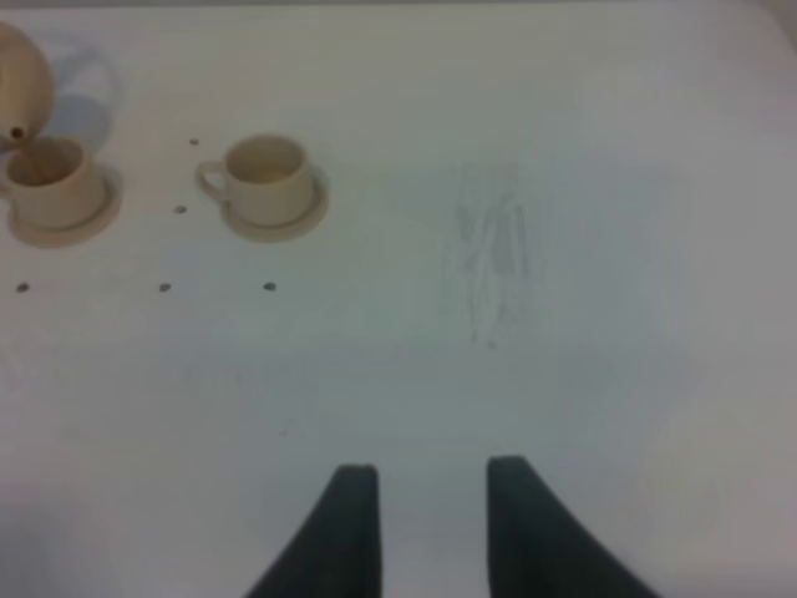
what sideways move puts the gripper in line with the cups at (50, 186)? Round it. 22 cm to the left.
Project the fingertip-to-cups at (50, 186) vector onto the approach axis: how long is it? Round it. 37 cm.
